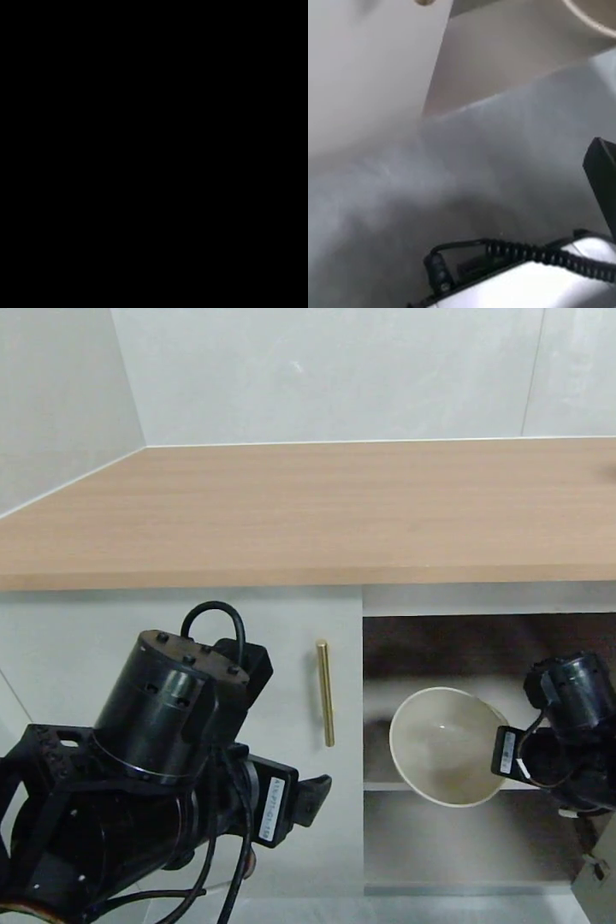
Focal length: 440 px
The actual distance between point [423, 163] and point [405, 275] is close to 18.7 cm.
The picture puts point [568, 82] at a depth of 81.9 cm.
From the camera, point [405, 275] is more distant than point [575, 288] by 18.8 cm.
